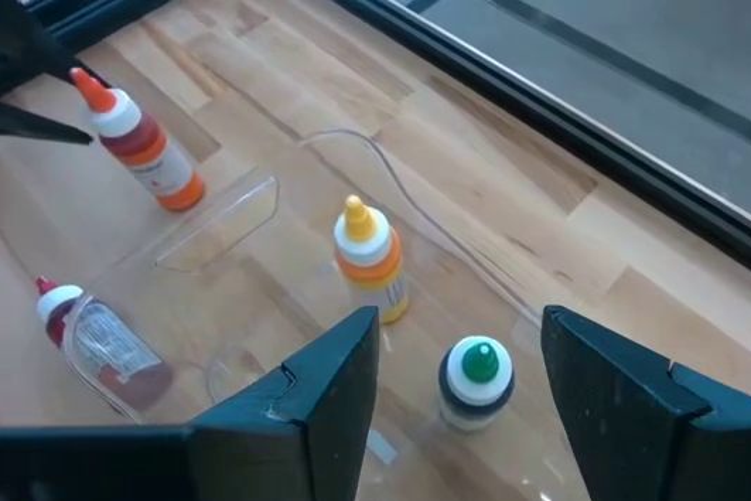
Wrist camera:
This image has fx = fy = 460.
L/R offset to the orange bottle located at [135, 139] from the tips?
Left 19.3 cm.
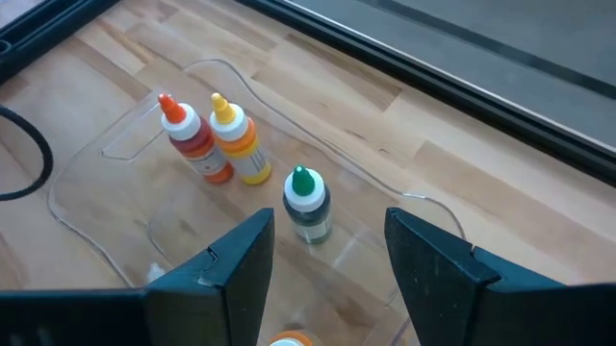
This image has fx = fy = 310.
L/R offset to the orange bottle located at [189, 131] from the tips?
Left 10.5 cm.
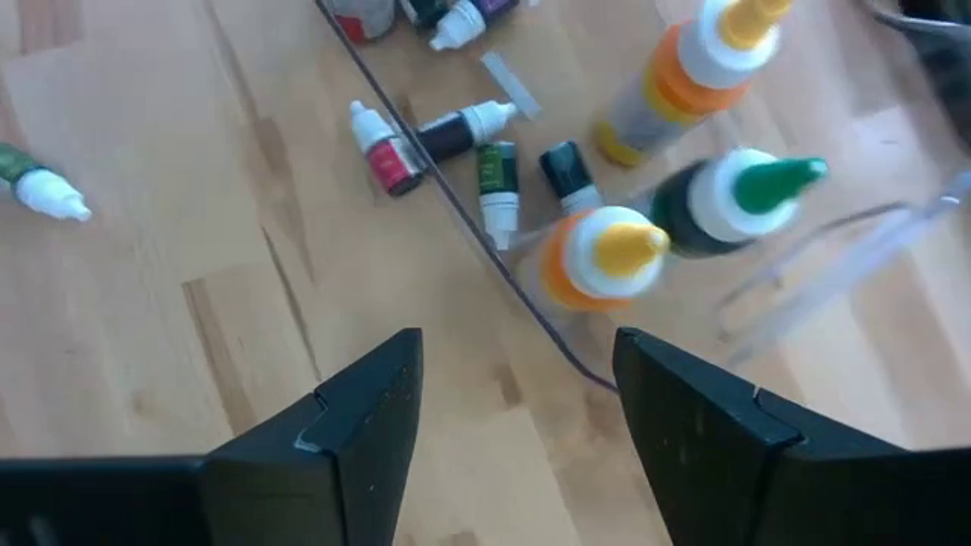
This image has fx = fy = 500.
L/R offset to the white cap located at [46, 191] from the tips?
Left 20.0 cm.
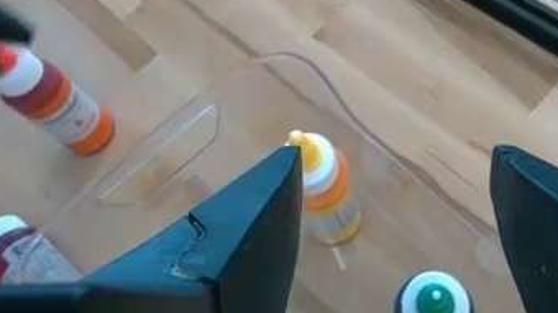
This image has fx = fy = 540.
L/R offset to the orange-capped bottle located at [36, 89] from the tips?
Left 20.0 cm.
